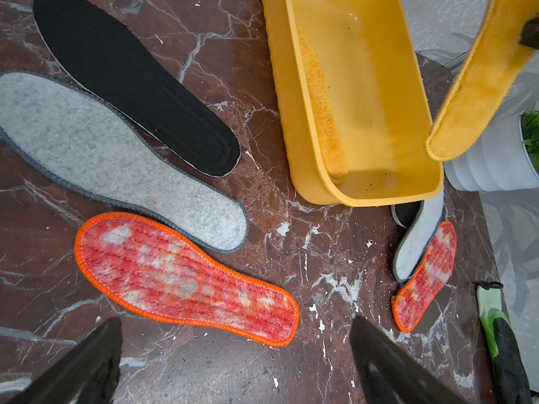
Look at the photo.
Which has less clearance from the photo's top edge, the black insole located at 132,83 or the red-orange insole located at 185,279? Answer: The black insole
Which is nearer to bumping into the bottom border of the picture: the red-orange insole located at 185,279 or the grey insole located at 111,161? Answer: The red-orange insole
